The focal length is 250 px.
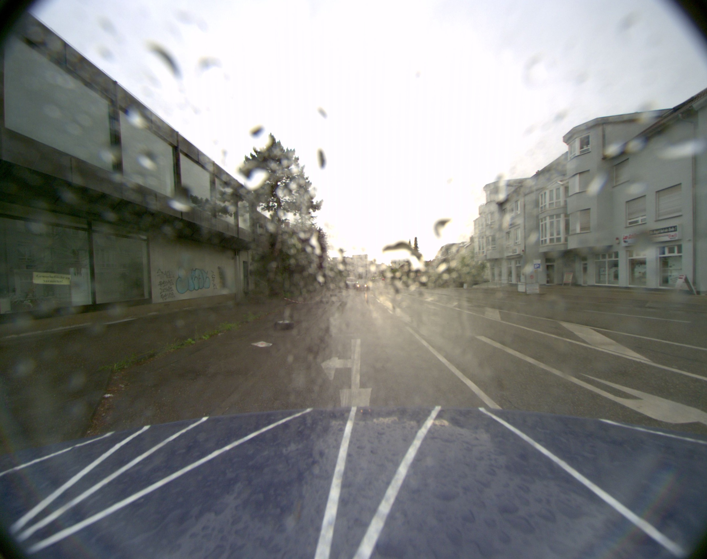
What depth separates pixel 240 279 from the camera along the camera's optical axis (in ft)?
56.5

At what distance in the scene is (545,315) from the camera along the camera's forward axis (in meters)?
9.74

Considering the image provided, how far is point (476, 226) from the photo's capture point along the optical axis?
1297 inches

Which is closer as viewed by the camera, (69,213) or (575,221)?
(69,213)

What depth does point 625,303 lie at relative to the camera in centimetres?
1192

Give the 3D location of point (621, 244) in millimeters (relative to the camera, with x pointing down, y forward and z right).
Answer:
(-2550, 17044, 18281)

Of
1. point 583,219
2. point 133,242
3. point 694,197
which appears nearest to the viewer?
point 133,242

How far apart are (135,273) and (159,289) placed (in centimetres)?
191

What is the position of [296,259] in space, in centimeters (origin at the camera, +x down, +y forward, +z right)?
(-202, 2205, -522)

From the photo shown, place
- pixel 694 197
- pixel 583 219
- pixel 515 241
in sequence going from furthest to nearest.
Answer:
pixel 515 241
pixel 583 219
pixel 694 197

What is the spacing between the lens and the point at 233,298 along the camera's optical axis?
656 inches

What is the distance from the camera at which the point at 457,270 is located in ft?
161

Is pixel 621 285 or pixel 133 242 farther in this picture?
pixel 621 285

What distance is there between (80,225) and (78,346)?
4.23 metres

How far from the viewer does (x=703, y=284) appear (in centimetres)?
1247

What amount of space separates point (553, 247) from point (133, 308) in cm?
2786

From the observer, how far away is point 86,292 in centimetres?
774

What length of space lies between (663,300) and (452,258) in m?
49.8

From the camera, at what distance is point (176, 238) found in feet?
37.5

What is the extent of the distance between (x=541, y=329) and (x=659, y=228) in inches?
581

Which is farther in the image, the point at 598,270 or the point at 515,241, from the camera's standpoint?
the point at 515,241

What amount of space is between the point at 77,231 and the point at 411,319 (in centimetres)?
1144

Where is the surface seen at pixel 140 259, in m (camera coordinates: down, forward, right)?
(-1.07, 11.58, -9.99)
